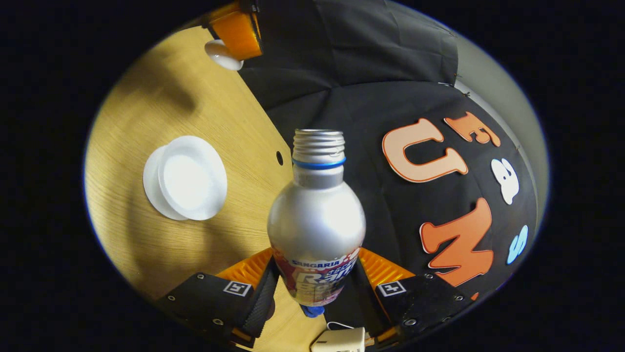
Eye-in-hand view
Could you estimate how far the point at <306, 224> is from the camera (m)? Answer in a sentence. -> The scene depth at the point at <306, 224> is 0.075 m.
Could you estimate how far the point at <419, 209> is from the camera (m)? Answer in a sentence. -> The scene depth at the point at <419, 209> is 0.391 m.
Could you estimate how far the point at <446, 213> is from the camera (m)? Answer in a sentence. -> The scene depth at the point at <446, 213> is 0.343 m.
